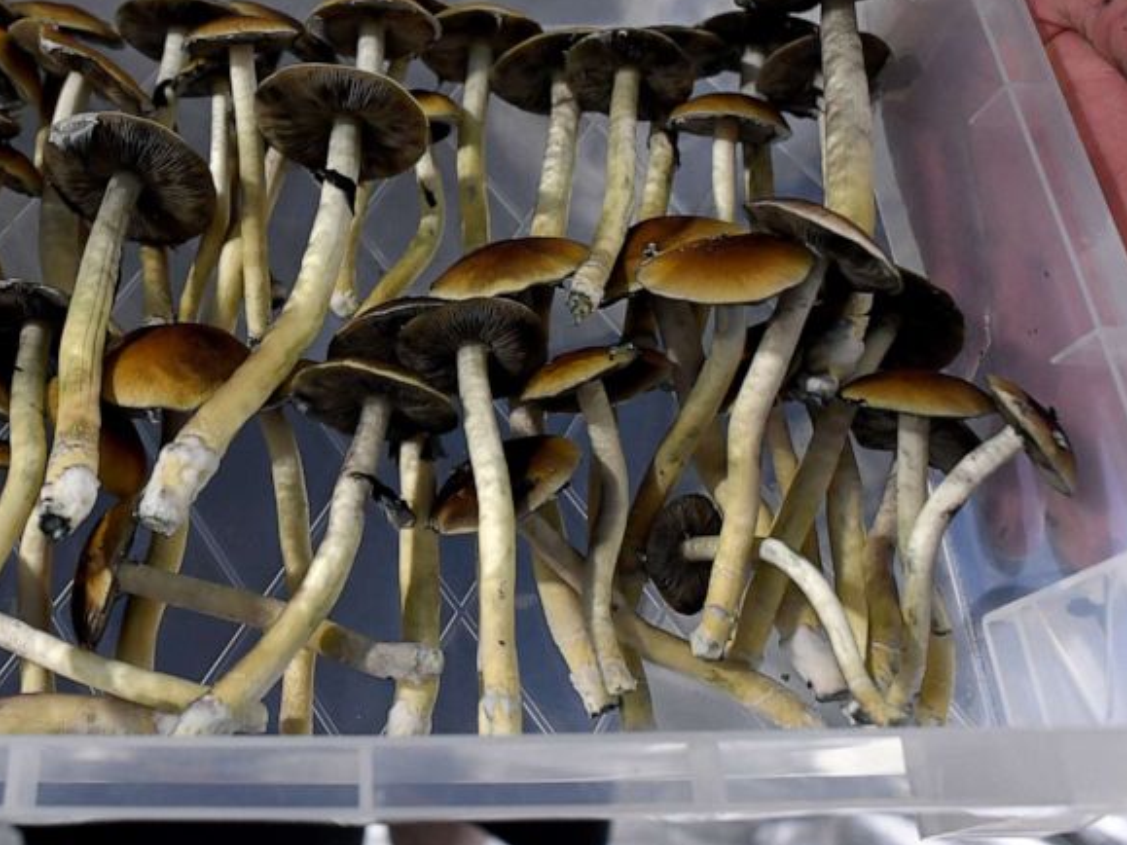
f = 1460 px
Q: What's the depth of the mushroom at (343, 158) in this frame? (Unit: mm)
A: 366
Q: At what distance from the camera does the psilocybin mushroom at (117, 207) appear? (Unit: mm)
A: 357
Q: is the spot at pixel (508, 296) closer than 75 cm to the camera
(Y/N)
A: Y
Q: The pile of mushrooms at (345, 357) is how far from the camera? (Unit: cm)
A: 32.5
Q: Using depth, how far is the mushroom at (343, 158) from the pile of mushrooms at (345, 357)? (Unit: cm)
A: 6.2
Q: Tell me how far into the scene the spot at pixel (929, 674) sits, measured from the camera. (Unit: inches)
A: 13.1
